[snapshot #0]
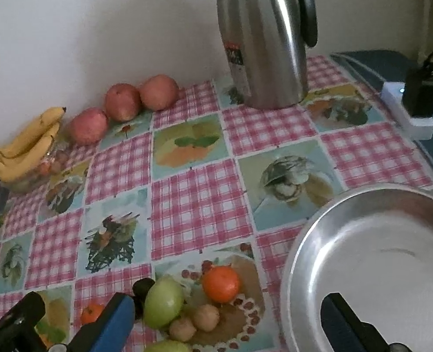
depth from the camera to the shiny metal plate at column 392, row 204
23.9 cm
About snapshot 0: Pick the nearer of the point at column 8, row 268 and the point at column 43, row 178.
the point at column 8, row 268
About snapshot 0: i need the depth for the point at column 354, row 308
20.1 cm
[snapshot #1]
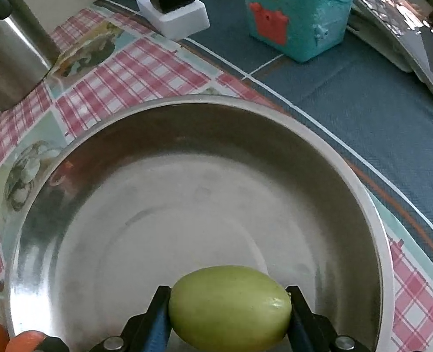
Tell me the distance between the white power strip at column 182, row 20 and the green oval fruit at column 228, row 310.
26.0 cm
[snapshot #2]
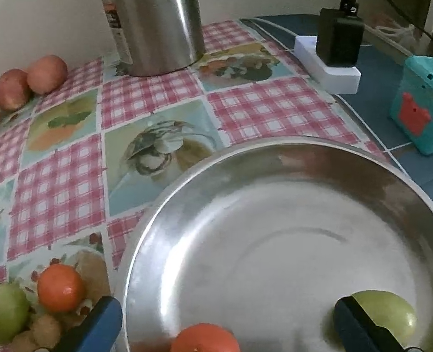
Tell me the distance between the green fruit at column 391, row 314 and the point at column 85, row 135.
32.7 cm
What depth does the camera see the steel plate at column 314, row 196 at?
19.6 cm
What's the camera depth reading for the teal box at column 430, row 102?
18.7 cm
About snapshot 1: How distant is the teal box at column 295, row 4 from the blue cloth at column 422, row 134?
13.8 cm
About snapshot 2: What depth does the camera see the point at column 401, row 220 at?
16.5 cm
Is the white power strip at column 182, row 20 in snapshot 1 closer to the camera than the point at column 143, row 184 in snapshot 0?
yes
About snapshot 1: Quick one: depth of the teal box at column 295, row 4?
16.1 cm
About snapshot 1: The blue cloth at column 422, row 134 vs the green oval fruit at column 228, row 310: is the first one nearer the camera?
no
